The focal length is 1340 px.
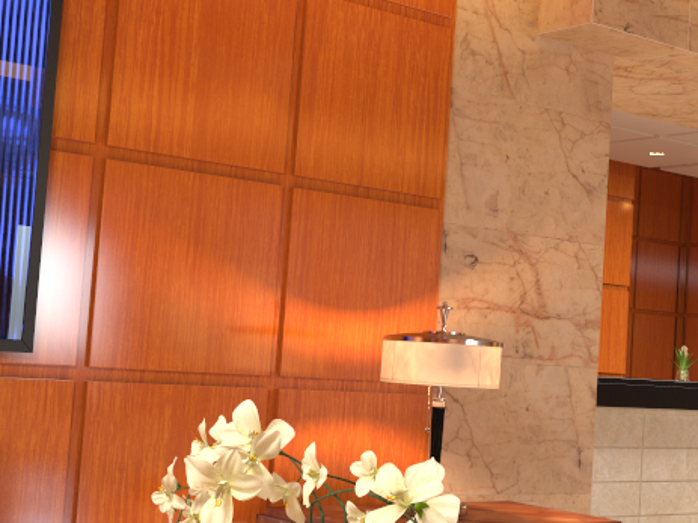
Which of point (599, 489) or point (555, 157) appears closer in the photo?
point (555, 157)

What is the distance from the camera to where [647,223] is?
47.9 feet

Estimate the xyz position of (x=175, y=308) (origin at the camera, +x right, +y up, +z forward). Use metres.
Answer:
(-0.64, -0.17, 5.05)

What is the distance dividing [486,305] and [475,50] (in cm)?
115

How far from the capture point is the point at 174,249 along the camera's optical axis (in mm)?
5048

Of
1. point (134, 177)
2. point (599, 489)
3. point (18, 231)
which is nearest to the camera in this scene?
point (18, 231)

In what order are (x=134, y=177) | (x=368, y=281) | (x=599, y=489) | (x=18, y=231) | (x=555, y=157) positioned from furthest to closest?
(x=599, y=489) > (x=555, y=157) > (x=368, y=281) > (x=134, y=177) > (x=18, y=231)

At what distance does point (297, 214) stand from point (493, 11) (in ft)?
4.76

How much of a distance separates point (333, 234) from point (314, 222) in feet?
0.35

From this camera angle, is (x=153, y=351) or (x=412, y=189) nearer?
(x=153, y=351)

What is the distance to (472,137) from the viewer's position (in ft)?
19.5

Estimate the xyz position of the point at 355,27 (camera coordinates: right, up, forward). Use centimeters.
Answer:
(3, 97, 554)

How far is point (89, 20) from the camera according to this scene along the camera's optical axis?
487 centimetres

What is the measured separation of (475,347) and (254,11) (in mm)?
1593

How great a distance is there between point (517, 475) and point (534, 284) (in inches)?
34.8

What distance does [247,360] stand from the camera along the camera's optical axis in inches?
206

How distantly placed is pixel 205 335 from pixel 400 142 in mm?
1220

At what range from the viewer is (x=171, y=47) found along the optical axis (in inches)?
199

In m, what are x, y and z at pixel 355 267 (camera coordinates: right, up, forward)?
(0.03, -0.02, 5.52)

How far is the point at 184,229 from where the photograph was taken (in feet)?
16.6

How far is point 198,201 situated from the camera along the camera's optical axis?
16.8 feet

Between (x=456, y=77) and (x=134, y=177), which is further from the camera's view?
(x=456, y=77)

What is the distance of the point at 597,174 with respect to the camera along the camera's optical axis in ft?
21.0
